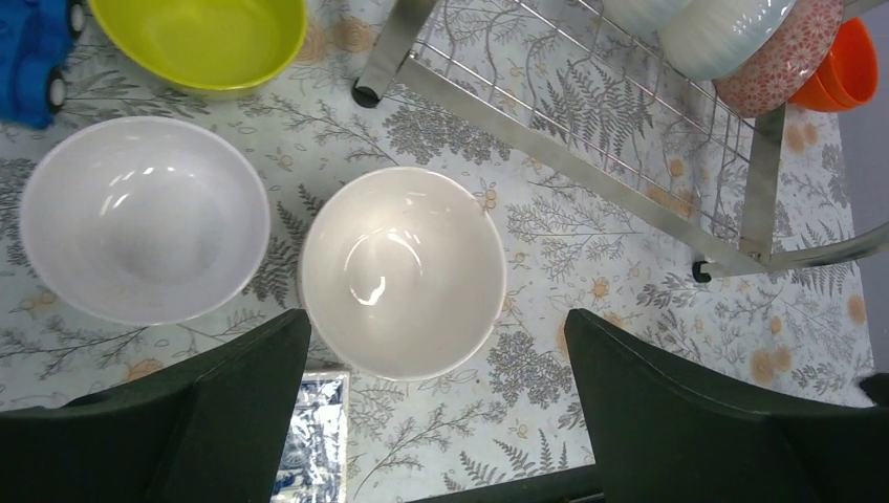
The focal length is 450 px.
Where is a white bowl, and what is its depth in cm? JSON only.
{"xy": [403, 262], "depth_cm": 31.3}
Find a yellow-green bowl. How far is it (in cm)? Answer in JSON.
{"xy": [217, 46], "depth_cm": 29.6}
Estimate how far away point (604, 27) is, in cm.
45.9
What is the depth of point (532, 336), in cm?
37.7
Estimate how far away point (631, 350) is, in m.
0.10
